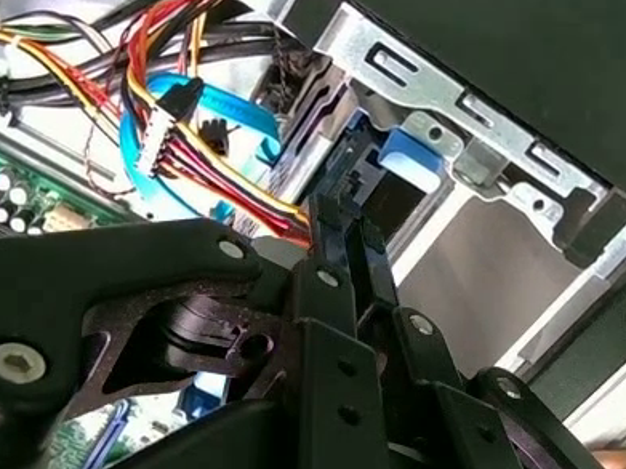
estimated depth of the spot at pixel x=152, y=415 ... 15 in.
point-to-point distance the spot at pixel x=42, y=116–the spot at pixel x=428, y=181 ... 9 in.
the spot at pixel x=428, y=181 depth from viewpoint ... 7 in.
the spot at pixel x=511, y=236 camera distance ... 10 in.
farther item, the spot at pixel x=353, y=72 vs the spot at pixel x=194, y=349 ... The spot at pixel x=353, y=72.
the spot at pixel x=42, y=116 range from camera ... 12 in.
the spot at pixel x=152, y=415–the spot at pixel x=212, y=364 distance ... 11 in.
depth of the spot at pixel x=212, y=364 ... 4 in.
